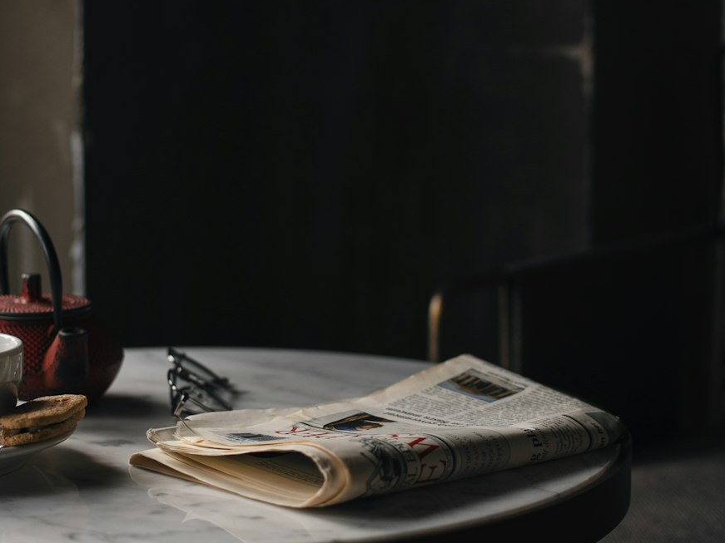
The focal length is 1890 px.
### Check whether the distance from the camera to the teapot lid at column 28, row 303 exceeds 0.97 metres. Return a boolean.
True

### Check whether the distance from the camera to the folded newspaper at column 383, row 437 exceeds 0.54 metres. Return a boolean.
True

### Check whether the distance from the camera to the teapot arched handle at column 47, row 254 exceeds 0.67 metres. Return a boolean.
True

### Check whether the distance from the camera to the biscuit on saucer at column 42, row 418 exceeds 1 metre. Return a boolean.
True

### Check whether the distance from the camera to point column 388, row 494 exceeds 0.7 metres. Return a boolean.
True

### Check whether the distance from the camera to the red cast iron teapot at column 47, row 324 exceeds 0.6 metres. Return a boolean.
True

